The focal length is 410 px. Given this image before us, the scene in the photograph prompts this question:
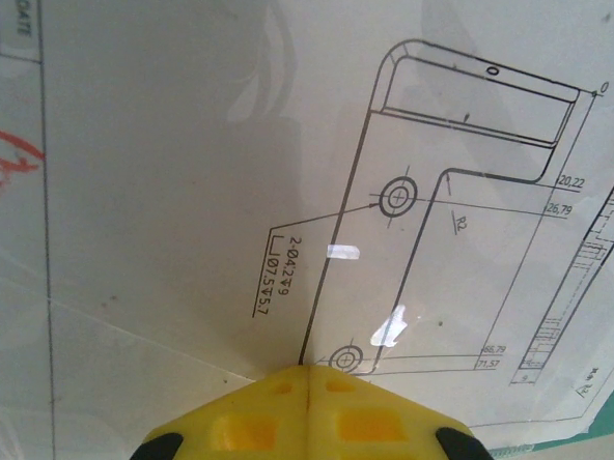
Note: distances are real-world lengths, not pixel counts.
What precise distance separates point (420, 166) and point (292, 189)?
25 mm

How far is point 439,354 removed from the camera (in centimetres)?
10.0

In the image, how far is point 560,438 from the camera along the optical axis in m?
0.146

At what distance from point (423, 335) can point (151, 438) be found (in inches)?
2.45

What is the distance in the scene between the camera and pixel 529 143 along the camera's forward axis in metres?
0.083

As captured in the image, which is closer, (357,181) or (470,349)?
(357,181)

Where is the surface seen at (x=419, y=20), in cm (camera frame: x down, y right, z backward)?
(-3.4, 1.8, -6.6)

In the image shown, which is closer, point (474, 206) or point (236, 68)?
point (236, 68)

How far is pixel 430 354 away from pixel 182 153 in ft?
0.245

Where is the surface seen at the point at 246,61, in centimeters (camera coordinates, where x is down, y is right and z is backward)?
(-2.5, -0.9, -6.1)

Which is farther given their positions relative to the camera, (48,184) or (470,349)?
(470,349)

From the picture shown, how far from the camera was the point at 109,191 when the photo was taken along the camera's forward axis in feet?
0.200

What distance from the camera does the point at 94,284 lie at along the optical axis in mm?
66

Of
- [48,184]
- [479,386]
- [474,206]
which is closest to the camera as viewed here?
[48,184]

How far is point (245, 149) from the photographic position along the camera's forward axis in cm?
6.6

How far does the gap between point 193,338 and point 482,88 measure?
70 mm

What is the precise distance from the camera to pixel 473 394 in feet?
0.364

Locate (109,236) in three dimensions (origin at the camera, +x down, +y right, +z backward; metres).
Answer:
(0.001, -0.031, -0.063)

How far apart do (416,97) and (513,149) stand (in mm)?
26

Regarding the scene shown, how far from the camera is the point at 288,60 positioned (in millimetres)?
63

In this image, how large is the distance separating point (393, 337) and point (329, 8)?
0.068 meters

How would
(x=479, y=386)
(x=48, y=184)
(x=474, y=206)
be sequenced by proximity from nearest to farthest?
(x=48, y=184), (x=474, y=206), (x=479, y=386)

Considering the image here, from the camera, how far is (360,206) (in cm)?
7.6
